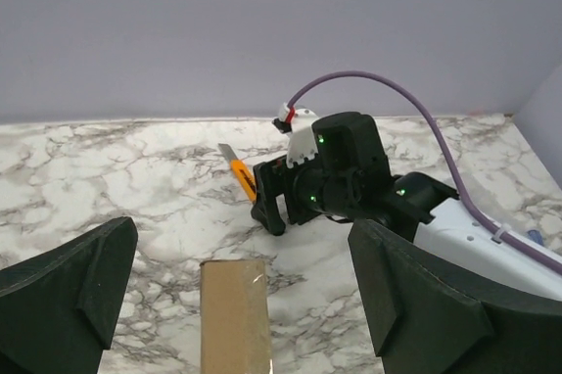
**Question:** Measure how far the box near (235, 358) is from the gripper's fingertips. Use a full sentence.
**Answer:** The box is located 22.0 centimetres from the end effector's fingertips.

